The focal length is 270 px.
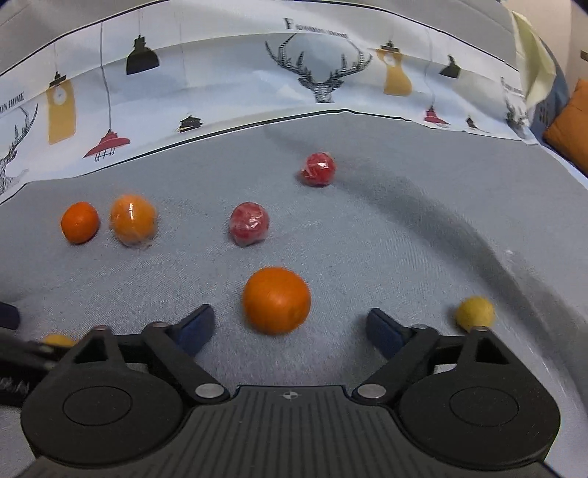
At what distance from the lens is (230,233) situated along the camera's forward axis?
0.658 feet

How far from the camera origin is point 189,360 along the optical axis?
0.229ft

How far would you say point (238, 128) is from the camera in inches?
13.38

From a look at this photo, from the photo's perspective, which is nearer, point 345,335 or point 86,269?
point 345,335

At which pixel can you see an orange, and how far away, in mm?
[276,299], 126 mm

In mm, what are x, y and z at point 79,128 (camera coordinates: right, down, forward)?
(-349, -195, 322)

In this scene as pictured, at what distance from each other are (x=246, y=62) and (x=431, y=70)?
378mm

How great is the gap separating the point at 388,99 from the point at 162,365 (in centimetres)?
53.5

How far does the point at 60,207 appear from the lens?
0.225 metres

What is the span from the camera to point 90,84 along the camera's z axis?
11.70 inches

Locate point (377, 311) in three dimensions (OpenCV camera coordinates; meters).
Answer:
(0.042, 0.032, 0.127)

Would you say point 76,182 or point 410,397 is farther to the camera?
point 76,182

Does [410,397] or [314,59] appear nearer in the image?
[410,397]

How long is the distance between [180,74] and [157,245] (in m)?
0.317

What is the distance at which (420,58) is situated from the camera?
415 millimetres

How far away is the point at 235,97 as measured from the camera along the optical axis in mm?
384

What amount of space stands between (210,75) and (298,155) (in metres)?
0.228

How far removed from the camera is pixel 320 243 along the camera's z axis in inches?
7.71
